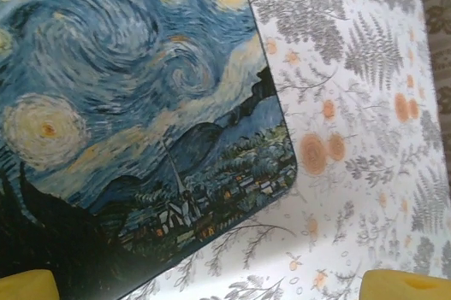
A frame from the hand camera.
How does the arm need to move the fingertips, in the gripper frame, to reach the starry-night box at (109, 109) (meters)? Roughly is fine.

0.04 to the left / 0.04 up / 0.04 forward

